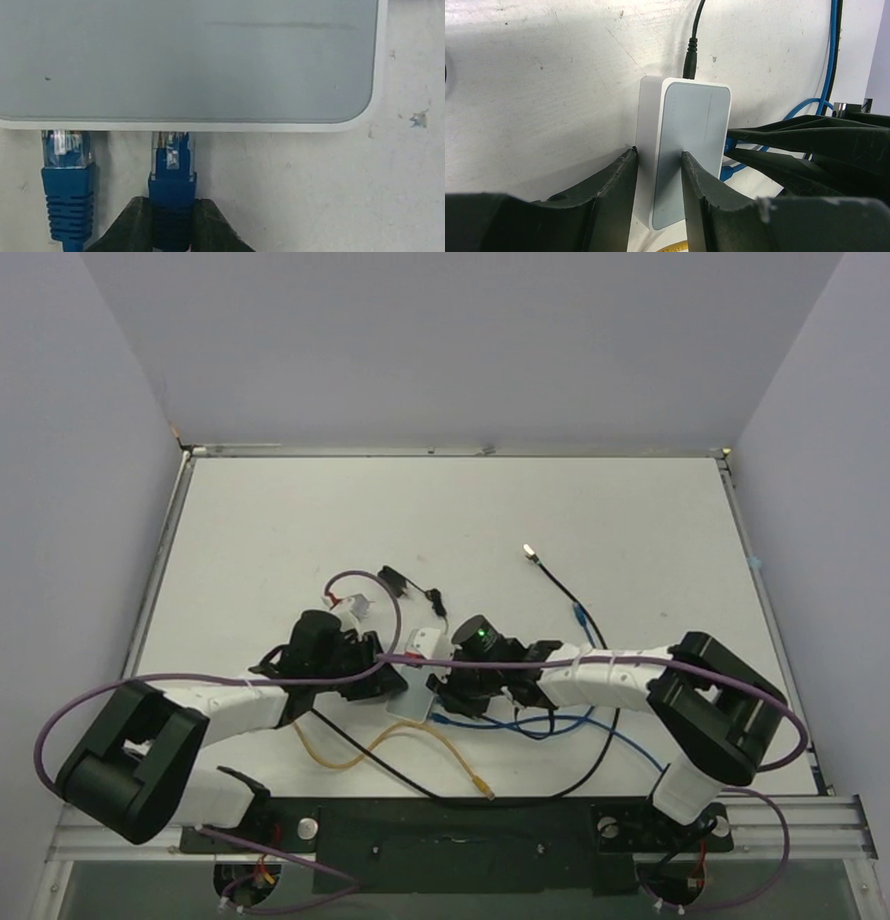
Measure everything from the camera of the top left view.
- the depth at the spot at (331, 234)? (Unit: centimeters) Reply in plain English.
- Its depth is about 15.3 centimetres.
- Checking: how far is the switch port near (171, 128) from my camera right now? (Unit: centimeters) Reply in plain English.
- Depth: 12.6 centimetres.
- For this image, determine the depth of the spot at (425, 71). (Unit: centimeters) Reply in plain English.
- About 14.7 centimetres from the camera.
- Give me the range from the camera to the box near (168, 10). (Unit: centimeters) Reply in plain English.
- I'd estimate 12.1 centimetres.
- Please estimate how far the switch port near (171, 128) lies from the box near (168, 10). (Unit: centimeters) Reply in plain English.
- It's about 2.9 centimetres.
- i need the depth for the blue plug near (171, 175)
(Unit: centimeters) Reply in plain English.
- The depth is 13.6 centimetres.
